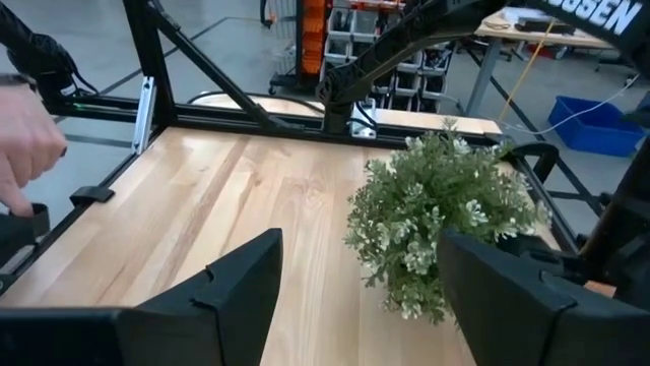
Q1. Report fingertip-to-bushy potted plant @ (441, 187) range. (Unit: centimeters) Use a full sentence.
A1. From the fingertips, the distance to the bushy potted plant @ (441, 187) comes to 19.0 cm.

